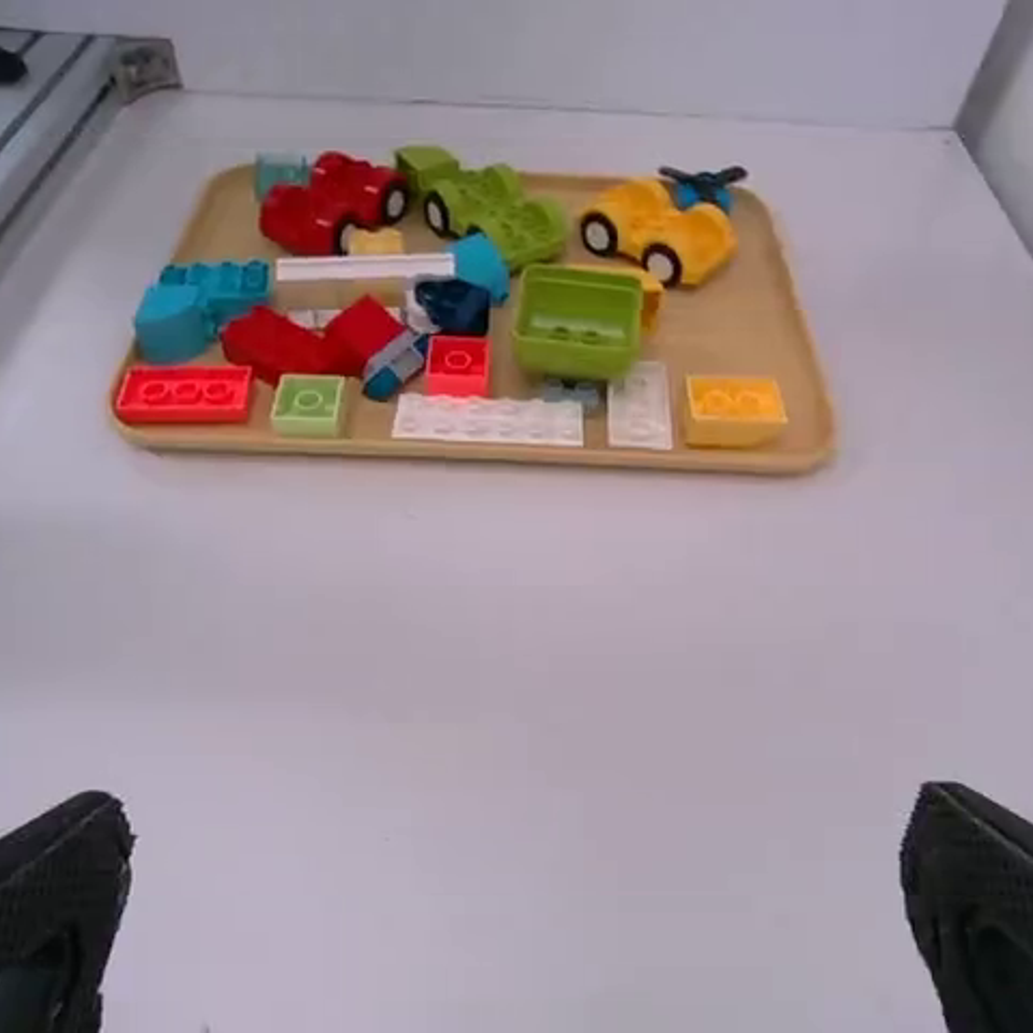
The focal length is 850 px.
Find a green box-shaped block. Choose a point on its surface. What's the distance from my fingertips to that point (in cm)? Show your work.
Where the fingertips would meet: pixel (523, 835), depth ~ 9.5 cm
Green box-shaped block: pixel (306, 409), depth ~ 41.2 cm
Forward = object depth - fingertip depth = 41.2 - 9.5 = 31.7 cm
Right of the fingertips ~ -10.3 cm
Down from the fingertips ~ -9.2 cm
Straight-line distance = sqrt(forward**2 + right**2 + down**2) = sqrt(31.7**2 + (-10.3)**2 + (-9.2)**2) = 34.6 cm
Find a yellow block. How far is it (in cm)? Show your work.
Pixel: (732, 409)
Edges: (685, 412), (784, 412)
Apparent size = 784 - 685 = 99 px
Real size ~ 5.2 cm
Depth = focal length * real size / apparent size = 850 * 5.2 / 99 = 44.6 cm
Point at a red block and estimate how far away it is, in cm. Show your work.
Pixel: (158, 392)
Edges: (117, 394), (248, 394)
Apparent size = 248 - 117 = 131 px
Real size ~ 6.6 cm
Depth = focal length * real size / apparent size = 850 * 6.6 / 131 = 42.8 cm
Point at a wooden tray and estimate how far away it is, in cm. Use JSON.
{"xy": [741, 323], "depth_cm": 50.8}
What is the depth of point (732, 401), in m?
0.438
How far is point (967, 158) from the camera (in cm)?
66.0
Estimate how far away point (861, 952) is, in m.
0.294
